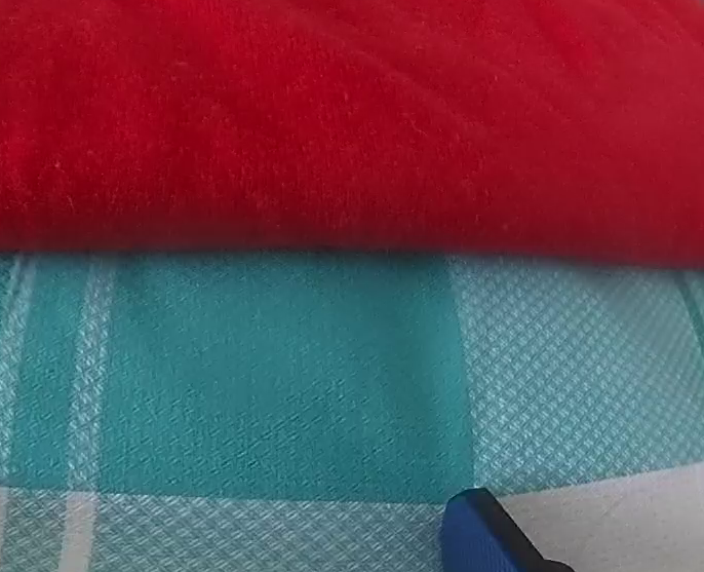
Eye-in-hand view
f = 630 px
What's the camera's distance to the red knit sweater seen at 347,63?
A: 14 cm
B: 64 cm
C: 30 cm
A: 14 cm
Estimate the camera's range to pixel 40,59.
A: 17 cm
B: 12 cm
B: 12 cm
Check if pixel 88,320 is closer to camera than pixel 24,562.
A: No
B: Yes
A: No
What depth would a depth sensor at the camera report for pixel 454,487?
A: 11 cm
B: 19 cm
A: 11 cm
Pixel 88,320 from the red knit sweater seen at 347,63, distance?
A: 5 cm
B: 8 cm
B: 8 cm
Find the distance between pixel 503,123 and the camera.
A: 15 cm
B: 27 cm
C: 5 cm
D: 8 cm
A: 15 cm
How far off is pixel 423,156 from whoever took this picture?
A: 7 cm
B: 27 cm
C: 3 cm
D: 13 cm
D: 13 cm
